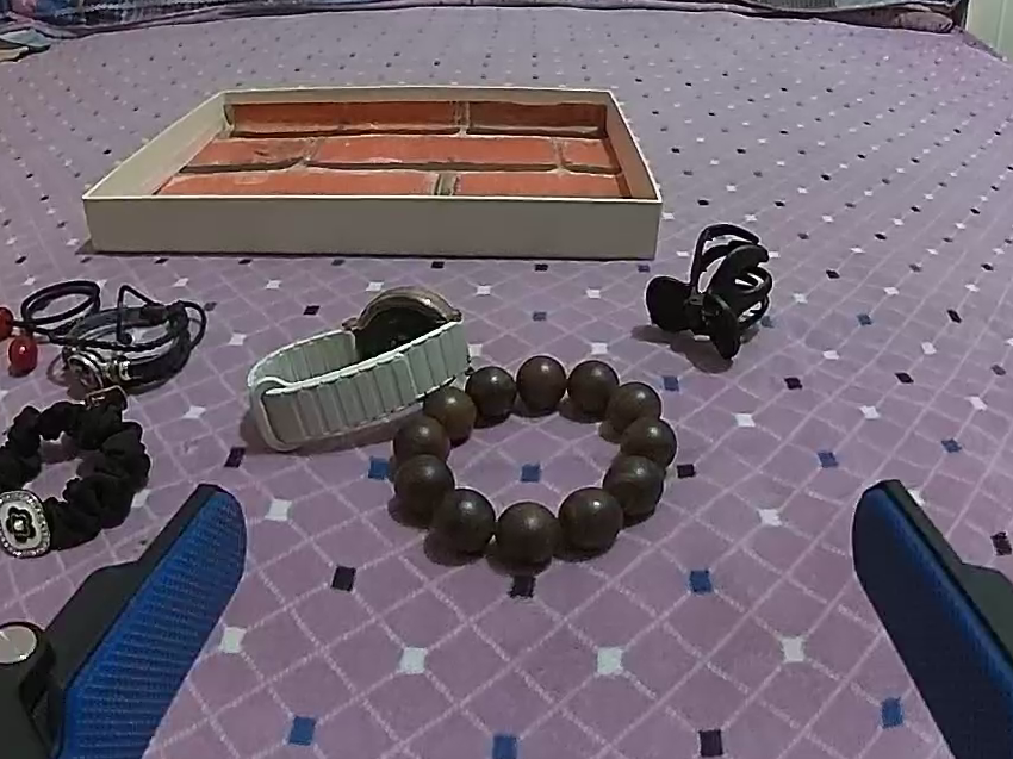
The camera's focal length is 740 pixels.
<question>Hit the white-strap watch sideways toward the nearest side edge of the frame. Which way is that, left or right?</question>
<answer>Left.</answer>
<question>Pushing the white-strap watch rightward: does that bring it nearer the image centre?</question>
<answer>Yes.</answer>
